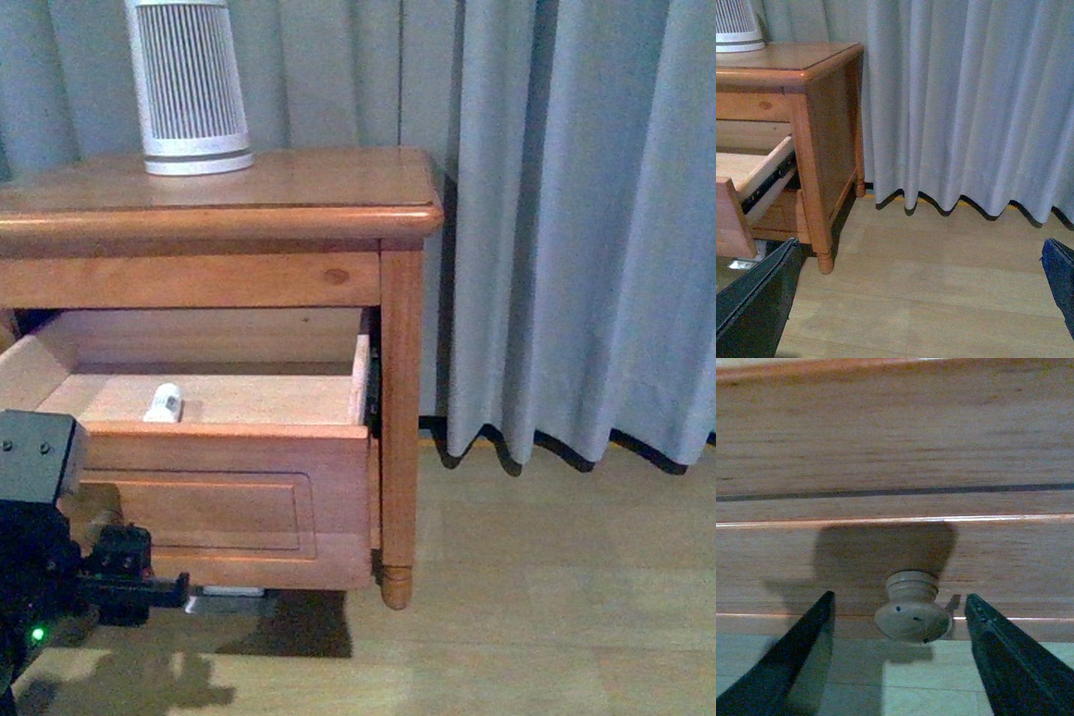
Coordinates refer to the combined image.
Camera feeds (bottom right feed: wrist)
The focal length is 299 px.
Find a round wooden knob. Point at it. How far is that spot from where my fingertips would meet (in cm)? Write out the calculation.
Where the fingertips would meet: at (898, 604), depth ≈ 10.2 cm
Round wooden knob: at (913, 610), depth ≈ 9.0 cm
Ahead = object depth - fingertip depth = 9.0 - 10.2 = -1.2 cm
Right of the fingertips ≈ 0.4 cm
Down from the fingertips ≈ -0.1 cm
Straight-line distance = sqrt(ahead^2 + right^2 + down^2) = sqrt((-1.2)^2 + 0.4^2 + (-0.1)^2) = 1.3 cm
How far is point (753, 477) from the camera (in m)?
0.072
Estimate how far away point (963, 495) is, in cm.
7.4
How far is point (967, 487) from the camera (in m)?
0.072
